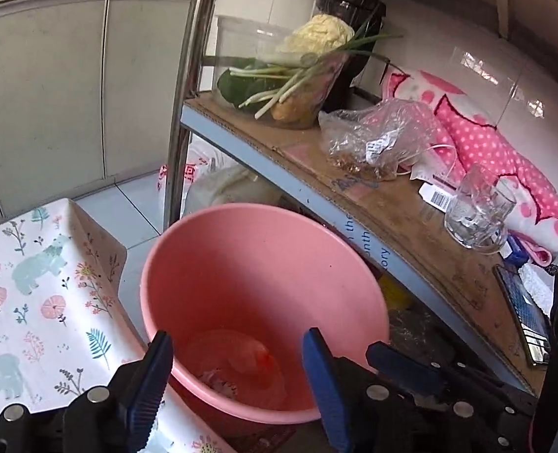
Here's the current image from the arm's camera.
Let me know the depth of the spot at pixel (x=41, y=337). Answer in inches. 6.4 in.
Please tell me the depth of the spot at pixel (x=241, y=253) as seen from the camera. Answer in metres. 0.348 m.
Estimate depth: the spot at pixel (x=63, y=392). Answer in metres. 0.141 m.
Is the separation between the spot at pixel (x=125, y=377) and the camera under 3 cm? No.
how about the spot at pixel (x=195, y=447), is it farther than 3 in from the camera Yes.
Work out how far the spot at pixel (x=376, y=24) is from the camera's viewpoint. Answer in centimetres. 43.1 cm.
